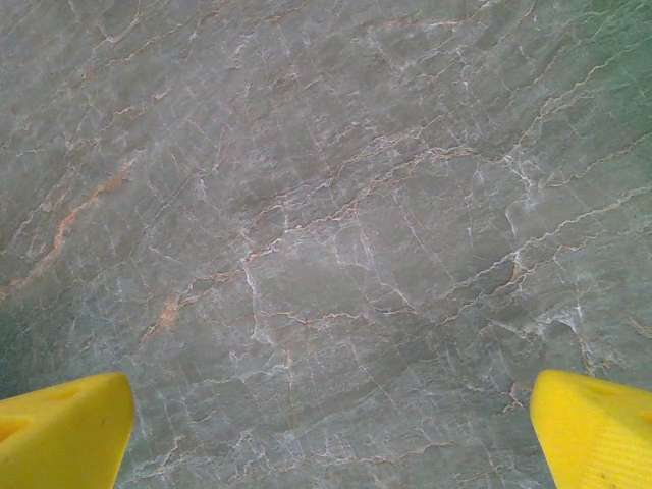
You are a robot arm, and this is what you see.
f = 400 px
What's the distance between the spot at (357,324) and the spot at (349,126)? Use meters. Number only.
0.102

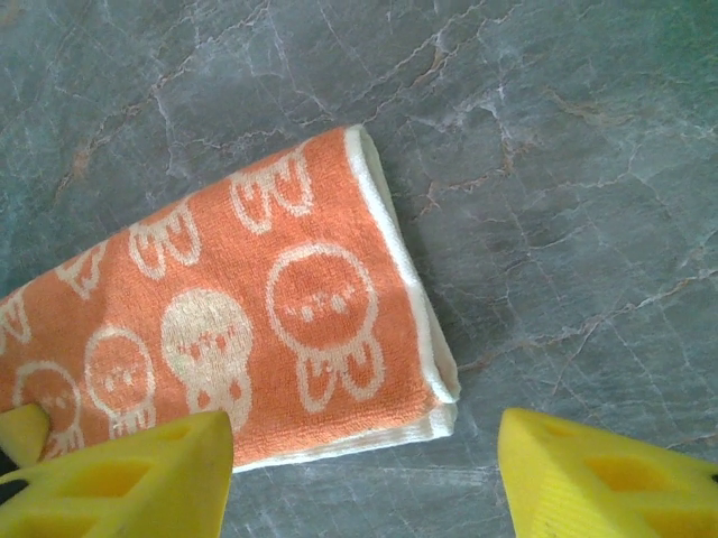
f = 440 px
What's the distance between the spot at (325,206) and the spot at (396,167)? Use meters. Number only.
0.034

